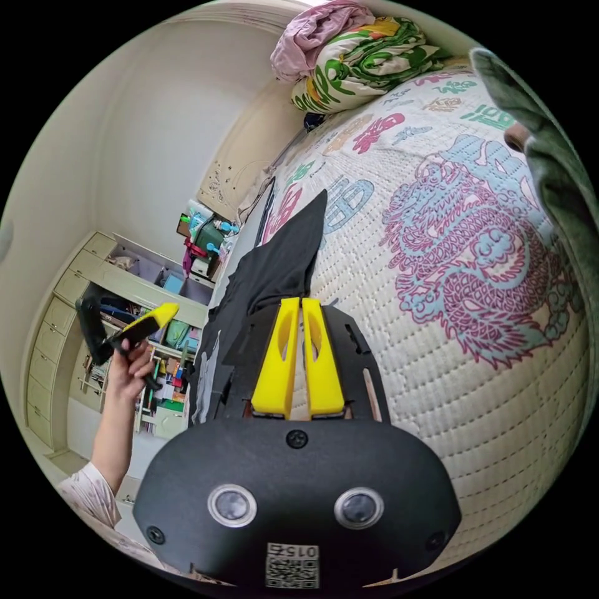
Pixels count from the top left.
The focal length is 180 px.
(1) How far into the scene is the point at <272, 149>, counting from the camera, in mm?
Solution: Roughly 1332 millimetres.
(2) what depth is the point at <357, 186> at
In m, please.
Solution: The point at <357, 186> sits about 0.197 metres away.
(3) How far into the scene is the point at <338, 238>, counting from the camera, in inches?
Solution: Maybe 7.3 inches.
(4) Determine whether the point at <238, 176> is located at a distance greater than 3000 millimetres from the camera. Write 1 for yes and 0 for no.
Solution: 0
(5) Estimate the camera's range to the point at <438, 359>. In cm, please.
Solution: Roughly 7.3 centimetres.
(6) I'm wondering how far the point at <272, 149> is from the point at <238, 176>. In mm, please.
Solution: Just about 462 millimetres.
